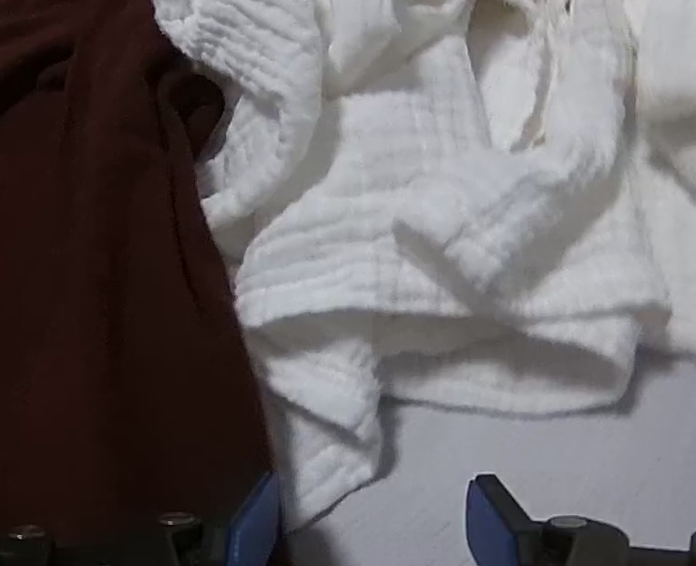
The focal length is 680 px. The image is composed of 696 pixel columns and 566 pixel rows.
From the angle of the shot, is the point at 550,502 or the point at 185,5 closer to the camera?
the point at 550,502

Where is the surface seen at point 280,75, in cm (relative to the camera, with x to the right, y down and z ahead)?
(-2.0, -5.9, 18.7)

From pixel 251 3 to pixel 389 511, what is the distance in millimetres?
155

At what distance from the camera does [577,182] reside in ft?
0.581

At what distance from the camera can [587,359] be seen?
185 millimetres

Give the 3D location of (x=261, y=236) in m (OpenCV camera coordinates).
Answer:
(-0.025, -0.013, 0.191)

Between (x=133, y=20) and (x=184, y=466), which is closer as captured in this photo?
(x=184, y=466)

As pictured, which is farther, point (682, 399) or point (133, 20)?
point (133, 20)

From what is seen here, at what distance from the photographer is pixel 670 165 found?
0.188 m

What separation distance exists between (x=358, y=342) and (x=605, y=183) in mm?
84

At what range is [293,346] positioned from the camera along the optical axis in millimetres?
189

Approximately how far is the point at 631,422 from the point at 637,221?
59 mm

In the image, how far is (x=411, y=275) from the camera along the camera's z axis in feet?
0.570

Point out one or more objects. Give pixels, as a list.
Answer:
- crumpled white cloth (477, 77)

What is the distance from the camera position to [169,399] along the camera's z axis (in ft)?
0.613

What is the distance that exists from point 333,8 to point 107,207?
10.1cm

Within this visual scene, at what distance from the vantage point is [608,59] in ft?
0.623

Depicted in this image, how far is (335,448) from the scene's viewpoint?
191 millimetres
